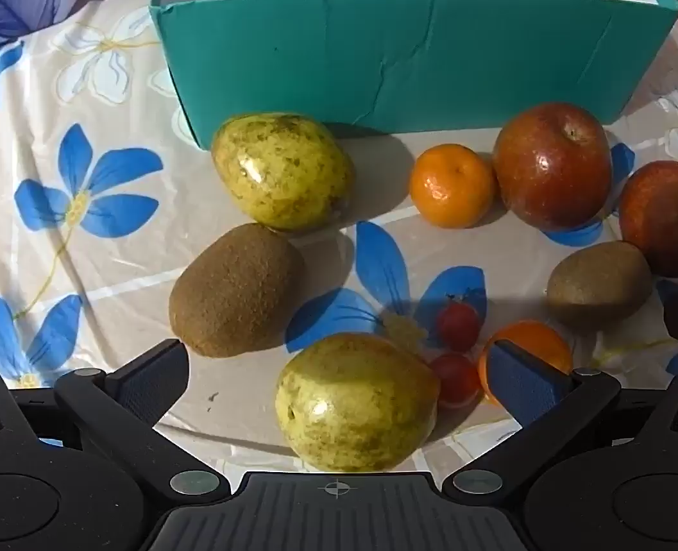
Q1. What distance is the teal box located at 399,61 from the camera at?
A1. About 21.1cm

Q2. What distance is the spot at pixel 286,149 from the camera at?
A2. About 20.4cm

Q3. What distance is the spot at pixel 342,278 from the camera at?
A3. About 24.4cm

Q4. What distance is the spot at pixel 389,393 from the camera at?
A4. About 16.9cm

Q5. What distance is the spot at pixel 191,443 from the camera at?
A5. About 21.2cm

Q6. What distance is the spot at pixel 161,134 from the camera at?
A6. About 27.3cm

